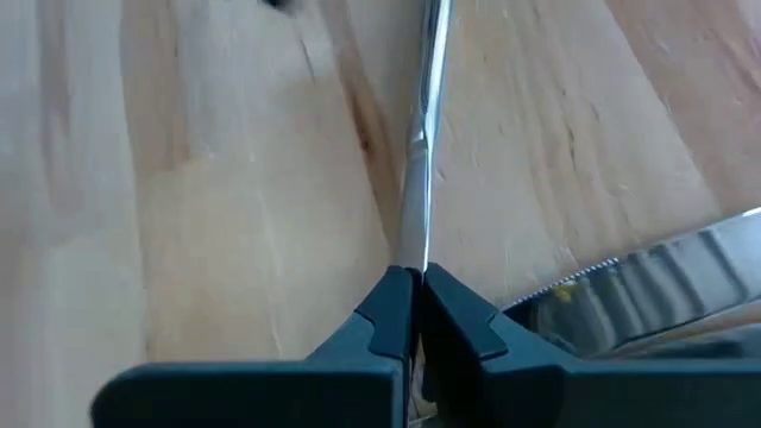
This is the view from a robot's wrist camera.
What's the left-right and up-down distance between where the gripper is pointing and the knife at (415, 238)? 0.000 metres to the left; 0.010 metres up.
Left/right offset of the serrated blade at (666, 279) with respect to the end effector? 0.061 metres to the right.
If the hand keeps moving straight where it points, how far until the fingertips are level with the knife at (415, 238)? 0.007 metres.
